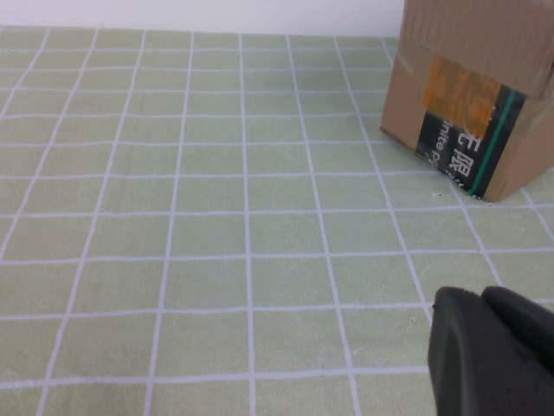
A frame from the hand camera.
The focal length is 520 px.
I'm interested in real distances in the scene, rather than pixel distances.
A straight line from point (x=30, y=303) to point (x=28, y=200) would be 9.9 cm long.
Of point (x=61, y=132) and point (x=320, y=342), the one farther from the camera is point (x=61, y=132).
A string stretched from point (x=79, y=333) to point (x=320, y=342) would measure 13.6 cm.
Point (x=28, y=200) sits 38.1 cm from the camera.
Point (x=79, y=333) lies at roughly 29.7 cm from the camera.
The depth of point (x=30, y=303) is 31.3 cm.
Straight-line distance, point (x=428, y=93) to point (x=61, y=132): 29.8 cm.
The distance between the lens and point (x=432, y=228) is 35.1 cm.
